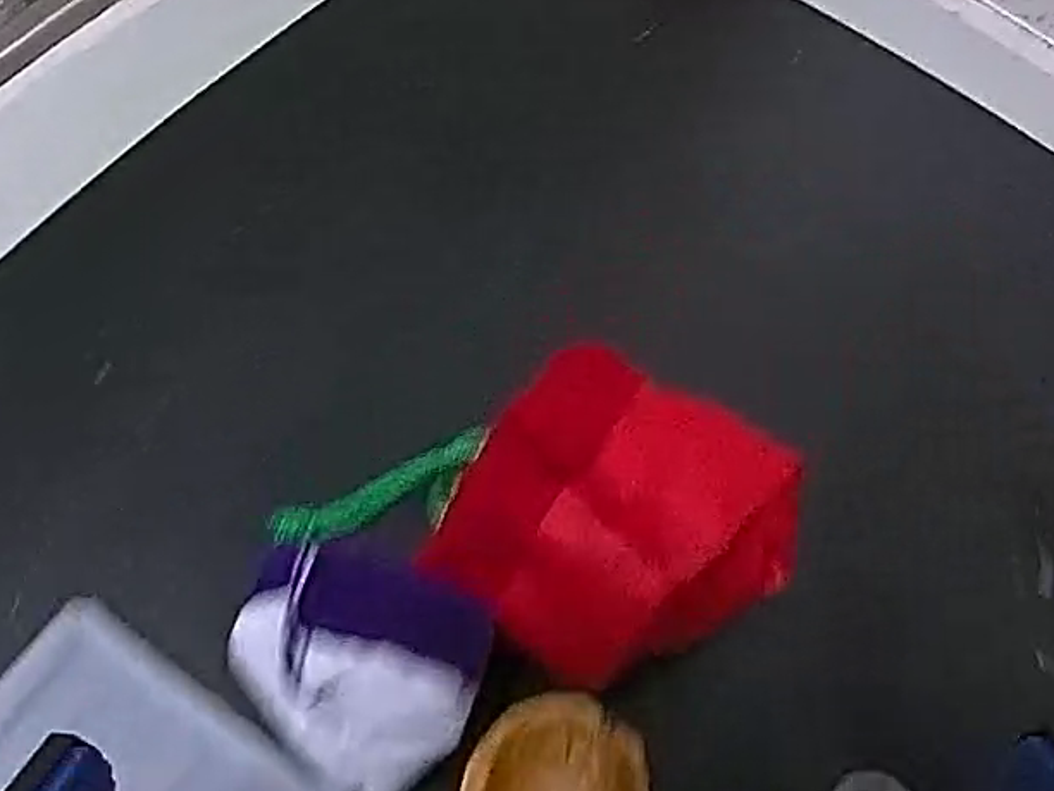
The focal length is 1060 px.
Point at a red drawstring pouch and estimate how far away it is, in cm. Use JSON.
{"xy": [620, 516], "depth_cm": 17.7}
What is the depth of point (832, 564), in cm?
23.4
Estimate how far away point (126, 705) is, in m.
0.181
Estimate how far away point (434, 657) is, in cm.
17.1
